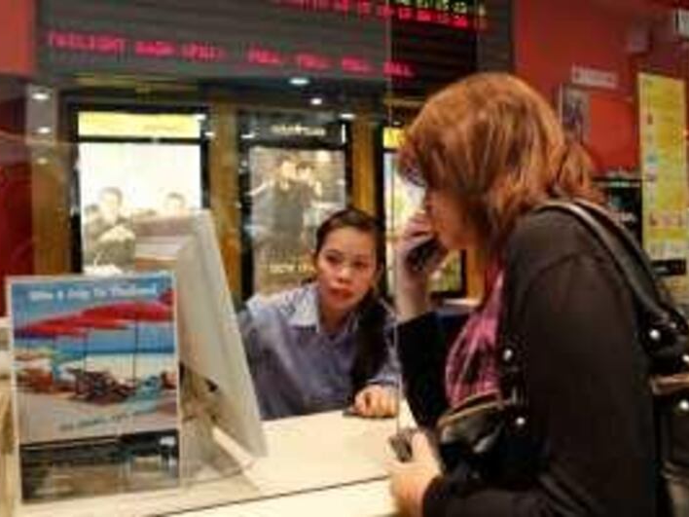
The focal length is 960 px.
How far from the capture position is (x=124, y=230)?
87.8 inches

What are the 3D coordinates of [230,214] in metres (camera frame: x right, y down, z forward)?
(-0.49, -0.19, 4.11)

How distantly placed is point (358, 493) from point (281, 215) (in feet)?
10.1

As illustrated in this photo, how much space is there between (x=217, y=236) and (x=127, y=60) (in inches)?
94.1

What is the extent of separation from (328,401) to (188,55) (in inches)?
68.7

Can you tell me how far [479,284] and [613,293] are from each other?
1.12ft

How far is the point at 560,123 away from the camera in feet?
3.60

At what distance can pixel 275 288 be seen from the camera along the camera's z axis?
3.93m

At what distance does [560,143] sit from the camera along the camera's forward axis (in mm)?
1060

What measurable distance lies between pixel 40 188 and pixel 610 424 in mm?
2948

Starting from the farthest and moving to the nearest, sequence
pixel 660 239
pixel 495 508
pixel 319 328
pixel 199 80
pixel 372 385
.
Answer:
pixel 199 80 > pixel 660 239 > pixel 319 328 > pixel 372 385 > pixel 495 508

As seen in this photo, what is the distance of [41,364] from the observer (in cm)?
123

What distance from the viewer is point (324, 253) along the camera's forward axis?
259cm

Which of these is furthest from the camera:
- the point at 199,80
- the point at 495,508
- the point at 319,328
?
the point at 199,80

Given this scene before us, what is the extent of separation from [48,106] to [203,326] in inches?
95.7

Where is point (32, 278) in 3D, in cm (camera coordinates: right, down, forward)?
(-40, 3, 124)

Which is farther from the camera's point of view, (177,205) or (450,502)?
(177,205)

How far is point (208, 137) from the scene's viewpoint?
402 centimetres

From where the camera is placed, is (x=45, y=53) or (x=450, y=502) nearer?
(x=450, y=502)

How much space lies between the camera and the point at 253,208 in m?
4.14

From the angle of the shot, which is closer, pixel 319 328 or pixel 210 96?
pixel 319 328

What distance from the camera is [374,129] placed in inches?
165

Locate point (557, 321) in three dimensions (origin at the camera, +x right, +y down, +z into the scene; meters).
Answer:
(0.19, 0.06, 0.86)
